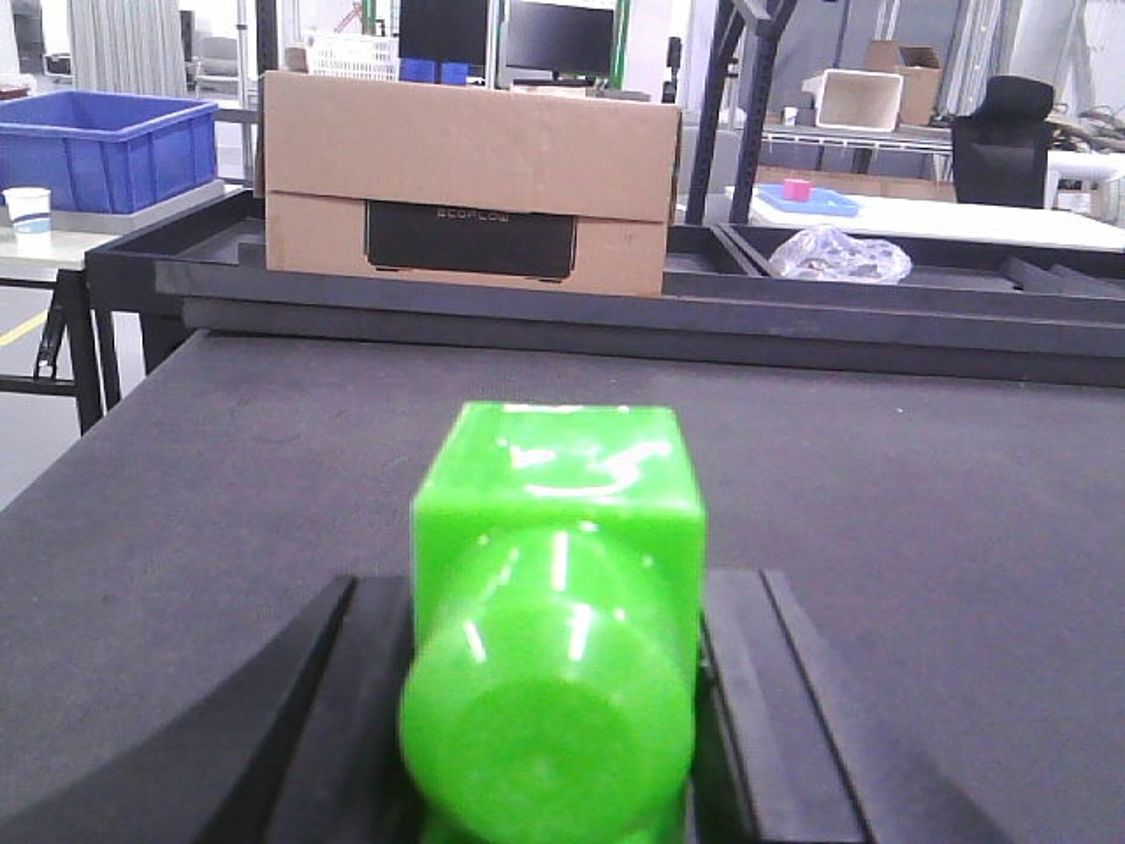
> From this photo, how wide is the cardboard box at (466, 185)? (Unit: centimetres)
21.0 centimetres
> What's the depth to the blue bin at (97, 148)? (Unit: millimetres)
1435 millimetres
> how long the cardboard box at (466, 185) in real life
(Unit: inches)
17.5 inches
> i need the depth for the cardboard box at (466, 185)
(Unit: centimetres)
96.6 centimetres
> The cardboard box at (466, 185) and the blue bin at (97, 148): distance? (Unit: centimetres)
80.6 centimetres
